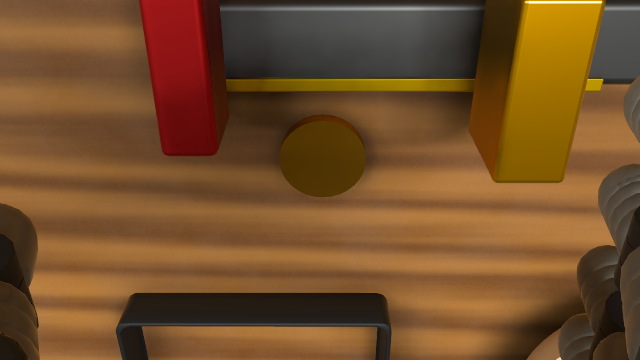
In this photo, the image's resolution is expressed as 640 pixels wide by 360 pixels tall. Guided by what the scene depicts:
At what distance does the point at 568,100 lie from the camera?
0.876 ft

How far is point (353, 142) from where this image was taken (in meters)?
0.378

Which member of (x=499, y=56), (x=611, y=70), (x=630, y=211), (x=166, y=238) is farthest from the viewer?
(x=166, y=238)

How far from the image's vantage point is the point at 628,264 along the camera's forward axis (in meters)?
0.111

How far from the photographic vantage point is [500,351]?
0.485m

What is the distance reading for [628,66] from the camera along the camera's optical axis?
33.9cm

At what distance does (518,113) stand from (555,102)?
0.017 m

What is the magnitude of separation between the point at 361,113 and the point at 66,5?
0.186 meters

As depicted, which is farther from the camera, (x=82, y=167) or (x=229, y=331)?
(x=229, y=331)

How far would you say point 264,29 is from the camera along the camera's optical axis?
0.329 metres

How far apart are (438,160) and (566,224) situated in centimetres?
10.8

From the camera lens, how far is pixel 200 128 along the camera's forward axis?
0.304m

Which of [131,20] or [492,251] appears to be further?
[492,251]

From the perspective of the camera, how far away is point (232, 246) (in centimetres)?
43.3

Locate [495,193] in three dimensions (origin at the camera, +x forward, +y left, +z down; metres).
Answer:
(0.409, -0.120, 0.009)

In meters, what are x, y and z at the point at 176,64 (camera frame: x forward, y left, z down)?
(0.287, 0.069, -0.056)

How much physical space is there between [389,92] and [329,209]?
95mm

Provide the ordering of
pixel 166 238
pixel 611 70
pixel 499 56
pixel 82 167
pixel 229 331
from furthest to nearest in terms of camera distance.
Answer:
pixel 229 331 > pixel 166 238 > pixel 82 167 > pixel 611 70 > pixel 499 56

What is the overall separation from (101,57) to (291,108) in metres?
0.119

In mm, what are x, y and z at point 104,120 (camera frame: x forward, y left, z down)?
(382, 138, -38)

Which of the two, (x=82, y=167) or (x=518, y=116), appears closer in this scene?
(x=518, y=116)

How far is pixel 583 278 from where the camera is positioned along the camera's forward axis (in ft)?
0.475

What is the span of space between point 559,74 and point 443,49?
86mm
